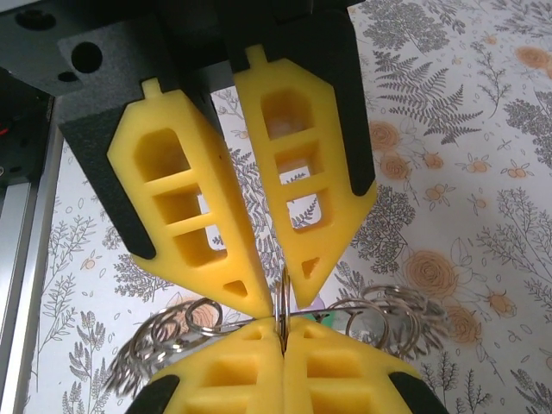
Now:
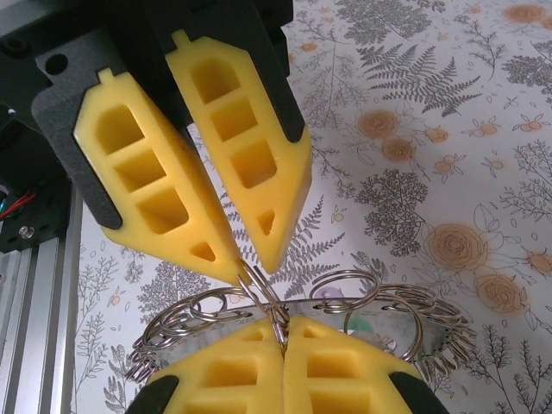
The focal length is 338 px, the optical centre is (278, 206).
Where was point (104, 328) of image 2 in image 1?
[75, 291]
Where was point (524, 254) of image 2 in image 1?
[487, 293]
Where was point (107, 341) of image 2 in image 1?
[77, 305]
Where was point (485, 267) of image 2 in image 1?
[451, 298]
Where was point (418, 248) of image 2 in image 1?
[397, 269]
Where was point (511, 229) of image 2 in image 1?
[480, 267]
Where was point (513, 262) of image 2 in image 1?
[476, 298]
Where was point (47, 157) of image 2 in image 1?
[26, 91]
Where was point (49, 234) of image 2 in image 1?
[21, 178]
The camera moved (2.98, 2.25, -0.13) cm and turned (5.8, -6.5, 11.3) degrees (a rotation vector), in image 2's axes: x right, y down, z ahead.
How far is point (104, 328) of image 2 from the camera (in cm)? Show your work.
Match in image 1: (75, 291)
Lens distortion: small
Without the rotation = (75, 291) rotated by (-5.8, 6.5, -11.3) degrees = (141, 356)
Disparity in x = 141 - 104 = 37 px
Pixels from centre = 141 - 278 = -137 px
Depth = (focal length * move right - pixels from centre * move ahead) / disparity = (338 * 2.98 - (-137) * (-0.13)) / 37 = (1007.24 - 17.81) / 37 = 989.43 / 37 = 26.7 cm
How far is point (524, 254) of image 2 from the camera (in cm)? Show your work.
Match in image 1: (487, 293)
Lens distortion: small
Without the rotation = (487, 293) rotated by (-5.8, 6.5, -11.3) degrees = (570, 287)
Disparity in x = 570 - 524 = 46 px
Pixels from centre = 570 - 278 = 292 px
Depth = (focal length * move right - pixels from centre * move ahead) / disparity = (338 * 2.98 - 292 * (-0.13)) / 46 = (1007.24 - (-37.96)) / 46 = 1045.2 / 46 = 22.7 cm
